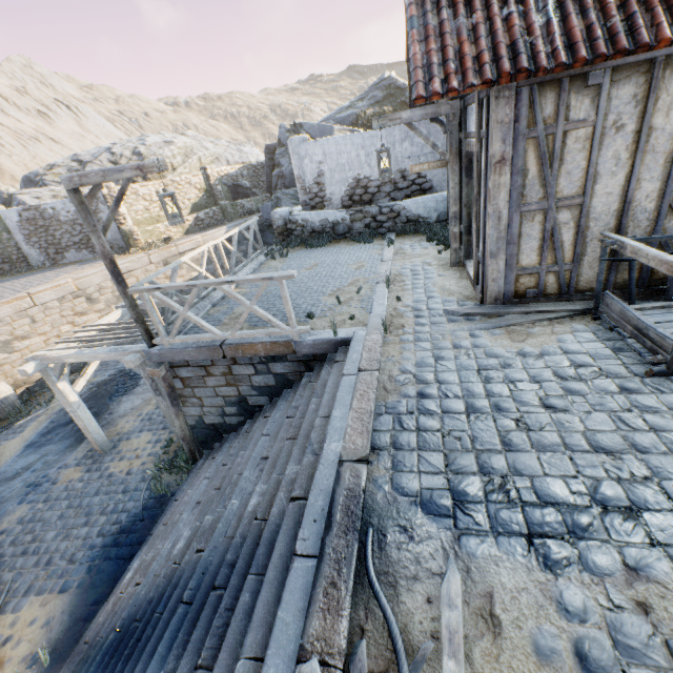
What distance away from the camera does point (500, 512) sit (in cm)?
256

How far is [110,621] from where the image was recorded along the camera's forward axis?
473cm

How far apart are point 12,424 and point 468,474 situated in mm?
14390

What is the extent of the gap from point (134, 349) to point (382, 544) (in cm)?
646

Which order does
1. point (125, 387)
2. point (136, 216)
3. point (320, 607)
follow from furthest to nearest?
point (136, 216)
point (125, 387)
point (320, 607)

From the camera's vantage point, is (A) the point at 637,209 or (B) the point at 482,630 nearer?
(B) the point at 482,630

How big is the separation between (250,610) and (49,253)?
22.0 m

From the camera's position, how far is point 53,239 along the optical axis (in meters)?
17.5

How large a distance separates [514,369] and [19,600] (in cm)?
906

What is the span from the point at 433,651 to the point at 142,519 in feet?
23.1

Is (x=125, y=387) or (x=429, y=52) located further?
(x=125, y=387)

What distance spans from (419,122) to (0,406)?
16.0 metres

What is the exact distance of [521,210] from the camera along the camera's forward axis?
4539 millimetres

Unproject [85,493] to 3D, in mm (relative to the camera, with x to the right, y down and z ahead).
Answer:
(-5881, 3686, 7891)

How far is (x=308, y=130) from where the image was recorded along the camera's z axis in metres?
19.9

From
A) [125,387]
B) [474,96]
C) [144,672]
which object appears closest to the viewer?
[144,672]

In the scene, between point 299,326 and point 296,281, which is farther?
point 296,281

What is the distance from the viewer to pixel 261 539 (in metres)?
3.07

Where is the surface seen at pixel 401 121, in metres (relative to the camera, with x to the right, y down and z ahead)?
(1.16, -3.86, 6.04)

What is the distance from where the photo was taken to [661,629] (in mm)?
1853

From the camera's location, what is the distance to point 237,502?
4.33 meters

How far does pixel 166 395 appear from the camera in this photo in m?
6.94

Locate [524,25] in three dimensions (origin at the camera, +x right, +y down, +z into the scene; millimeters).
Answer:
(2189, -3623, 3924)
